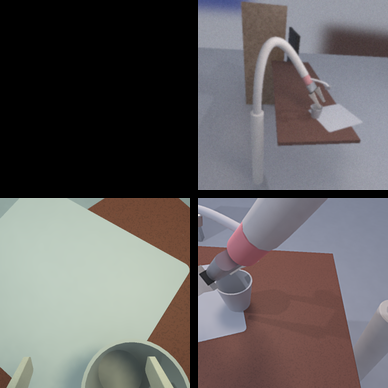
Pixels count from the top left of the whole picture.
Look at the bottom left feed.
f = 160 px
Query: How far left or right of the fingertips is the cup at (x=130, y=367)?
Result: 5.3 cm to the right, roughly.
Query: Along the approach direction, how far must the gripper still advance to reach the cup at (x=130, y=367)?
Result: Around 5.1 cm forward.
